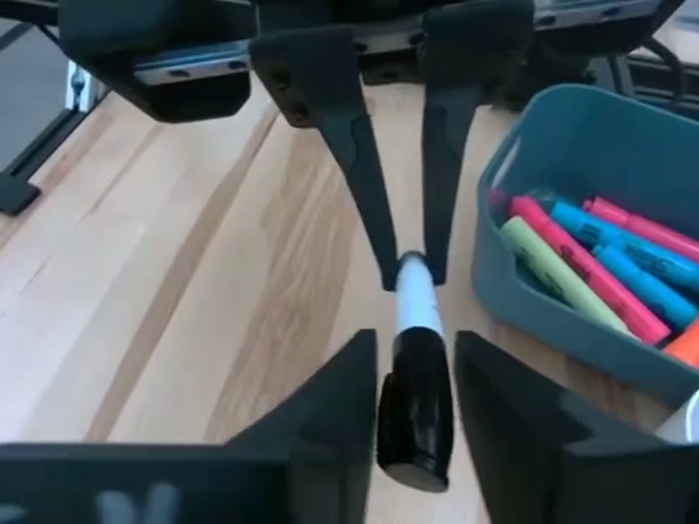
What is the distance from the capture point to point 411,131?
0.372 metres

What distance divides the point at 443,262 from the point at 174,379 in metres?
0.172

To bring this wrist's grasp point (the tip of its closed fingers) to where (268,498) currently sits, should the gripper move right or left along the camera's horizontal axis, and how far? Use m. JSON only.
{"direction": "left", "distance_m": 0.022}

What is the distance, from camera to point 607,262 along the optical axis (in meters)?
0.273

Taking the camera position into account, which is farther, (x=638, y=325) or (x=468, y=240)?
(x=468, y=240)

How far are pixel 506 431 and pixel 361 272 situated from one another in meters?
0.218

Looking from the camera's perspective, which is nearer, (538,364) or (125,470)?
(125,470)

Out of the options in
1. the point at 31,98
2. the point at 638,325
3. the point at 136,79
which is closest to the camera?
the point at 136,79

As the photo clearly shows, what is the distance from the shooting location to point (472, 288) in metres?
0.265

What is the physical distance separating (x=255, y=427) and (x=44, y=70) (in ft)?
7.284

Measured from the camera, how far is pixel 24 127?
1624mm

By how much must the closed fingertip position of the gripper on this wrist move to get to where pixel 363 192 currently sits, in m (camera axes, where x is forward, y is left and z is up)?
(0.031, 0.012, 0.039)

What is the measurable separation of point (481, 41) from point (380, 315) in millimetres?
173

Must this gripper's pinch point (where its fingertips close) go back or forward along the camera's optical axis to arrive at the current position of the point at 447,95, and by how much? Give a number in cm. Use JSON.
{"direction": "forward", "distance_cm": 2.6}

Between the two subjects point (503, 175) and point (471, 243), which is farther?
point (471, 243)

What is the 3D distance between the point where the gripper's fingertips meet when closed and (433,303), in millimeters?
13

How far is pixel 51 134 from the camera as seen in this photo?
360 millimetres

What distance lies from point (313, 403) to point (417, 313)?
0.047m

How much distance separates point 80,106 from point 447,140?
35.0cm

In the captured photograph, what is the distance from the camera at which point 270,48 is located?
0.130 meters

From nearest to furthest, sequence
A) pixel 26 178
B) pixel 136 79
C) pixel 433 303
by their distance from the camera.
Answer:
pixel 433 303 < pixel 136 79 < pixel 26 178

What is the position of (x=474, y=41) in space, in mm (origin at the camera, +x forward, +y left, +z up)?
(125, -34, 60)

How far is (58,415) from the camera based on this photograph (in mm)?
236

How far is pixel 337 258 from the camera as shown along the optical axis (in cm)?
29.6

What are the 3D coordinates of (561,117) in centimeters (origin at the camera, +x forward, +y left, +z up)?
(28.1, -13.0, 8.8)

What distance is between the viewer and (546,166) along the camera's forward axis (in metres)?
0.302

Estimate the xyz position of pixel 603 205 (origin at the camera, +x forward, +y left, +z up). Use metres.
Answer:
(0.293, -0.163, 0.036)
